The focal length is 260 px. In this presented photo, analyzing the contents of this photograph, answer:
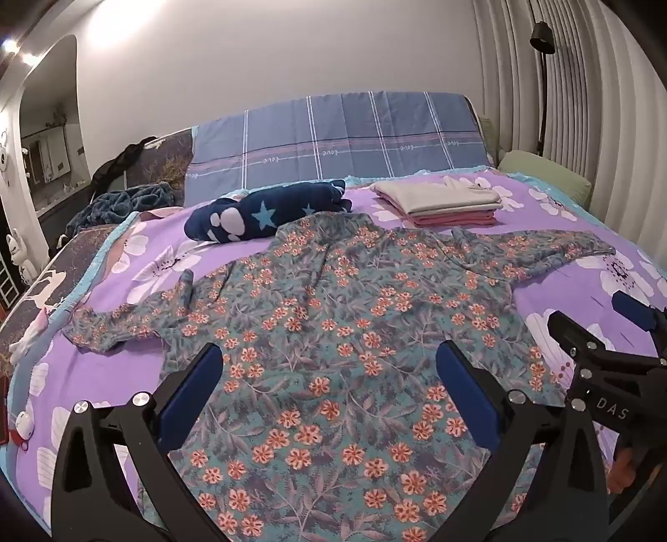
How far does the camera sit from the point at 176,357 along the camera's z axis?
24.9 centimetres

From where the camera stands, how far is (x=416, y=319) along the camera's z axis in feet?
0.929

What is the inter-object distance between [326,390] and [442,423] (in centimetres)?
10.8

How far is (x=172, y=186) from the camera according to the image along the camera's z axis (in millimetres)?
1045

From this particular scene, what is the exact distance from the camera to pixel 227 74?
99.1 centimetres

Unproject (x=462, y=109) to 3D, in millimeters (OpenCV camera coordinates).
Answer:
(701, -866, 1045)

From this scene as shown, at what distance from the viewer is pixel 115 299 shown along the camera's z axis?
411 millimetres

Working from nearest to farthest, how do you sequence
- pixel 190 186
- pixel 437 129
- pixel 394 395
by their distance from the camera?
1. pixel 394 395
2. pixel 190 186
3. pixel 437 129

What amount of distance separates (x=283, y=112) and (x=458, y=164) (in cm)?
85.8

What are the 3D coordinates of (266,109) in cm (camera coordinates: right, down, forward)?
(-31.0, -76.8, 102.3)

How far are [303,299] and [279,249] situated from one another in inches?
5.57

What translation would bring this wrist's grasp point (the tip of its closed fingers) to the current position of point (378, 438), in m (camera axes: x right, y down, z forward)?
(0.039, 0.101, 0.044)

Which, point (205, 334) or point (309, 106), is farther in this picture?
point (309, 106)

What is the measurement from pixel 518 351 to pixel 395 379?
0.149 metres

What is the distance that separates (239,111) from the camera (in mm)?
1096

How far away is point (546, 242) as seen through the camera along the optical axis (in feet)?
1.110

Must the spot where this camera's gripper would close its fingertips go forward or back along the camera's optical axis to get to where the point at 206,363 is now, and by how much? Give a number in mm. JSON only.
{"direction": "back", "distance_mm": 38}

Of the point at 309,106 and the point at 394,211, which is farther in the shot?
the point at 309,106

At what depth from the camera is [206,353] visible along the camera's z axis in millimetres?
95

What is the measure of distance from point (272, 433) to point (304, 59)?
1.495 m

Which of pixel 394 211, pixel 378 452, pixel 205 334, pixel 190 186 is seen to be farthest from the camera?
pixel 190 186

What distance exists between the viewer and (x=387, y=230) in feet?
1.474

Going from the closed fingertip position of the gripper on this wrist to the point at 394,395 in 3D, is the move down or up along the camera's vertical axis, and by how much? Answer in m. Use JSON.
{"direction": "down", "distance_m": 0.078}

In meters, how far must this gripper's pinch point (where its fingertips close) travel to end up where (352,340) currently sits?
0.146

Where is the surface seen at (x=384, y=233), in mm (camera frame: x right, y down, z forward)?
(94, -65, 443)

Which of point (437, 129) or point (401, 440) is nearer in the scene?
point (401, 440)

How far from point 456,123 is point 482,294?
1173mm
